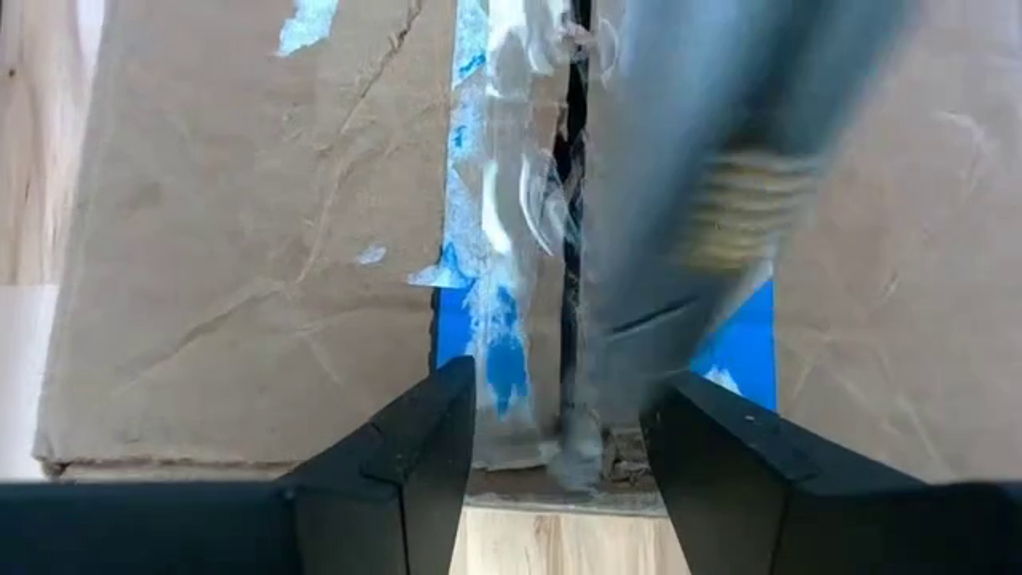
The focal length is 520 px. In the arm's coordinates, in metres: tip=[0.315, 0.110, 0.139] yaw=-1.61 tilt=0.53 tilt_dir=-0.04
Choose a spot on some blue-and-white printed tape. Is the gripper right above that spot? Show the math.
Blue-and-white printed tape: at (497, 345)
Going straight down, the gripper lands at: (562, 382)
Error right in the image ≈ -0.014 m
Error up in the image ≈ 0.007 m
Image right, in the arm's axes = (cos(yaw), sin(yaw)) = (cos(-1.61), sin(-1.61)) = (-0.039, -0.999)
Image up, in the arm's axes = (-sin(yaw), cos(yaw)) = (0.999, -0.039)
Move = error right × image right + error up × image up = -0.014 × (-0.039, -0.999) + 0.007 × (0.999, -0.039) = (0.008, 0.014) m
Target = tip + move = (0.315, 0.110) + (0.008, 0.014) = (0.323, 0.124) m
Distance to move = √(0.008² + 0.014²) = 0.016 m
Lined up (within 0.02 m)? 0.016 < 0.02, so yes
